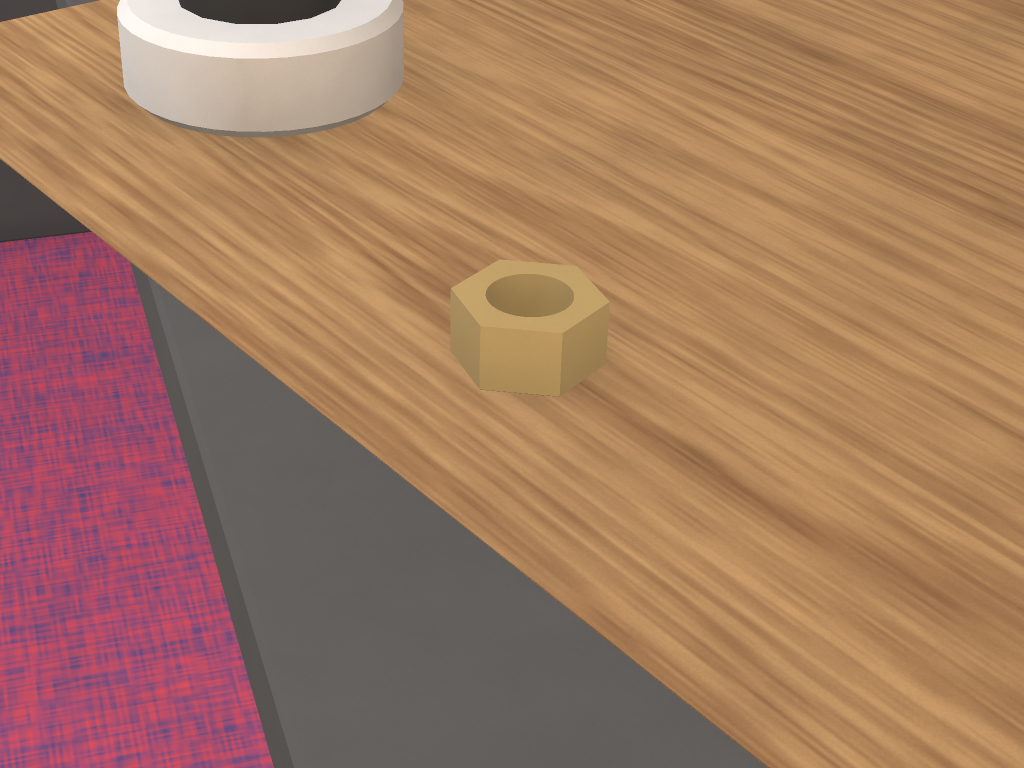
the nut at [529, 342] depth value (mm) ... 478
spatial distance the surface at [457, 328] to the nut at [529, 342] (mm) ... 27
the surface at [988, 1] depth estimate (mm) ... 763
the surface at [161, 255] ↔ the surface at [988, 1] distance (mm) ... 399
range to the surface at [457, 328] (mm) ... 496
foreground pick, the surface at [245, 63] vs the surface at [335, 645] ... surface at [335, 645]
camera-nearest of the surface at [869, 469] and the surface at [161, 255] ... surface at [869, 469]
